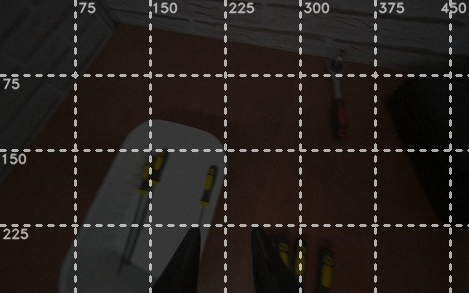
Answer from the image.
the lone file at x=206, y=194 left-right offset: left: 3.8 cm
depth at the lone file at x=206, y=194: 25.9 cm
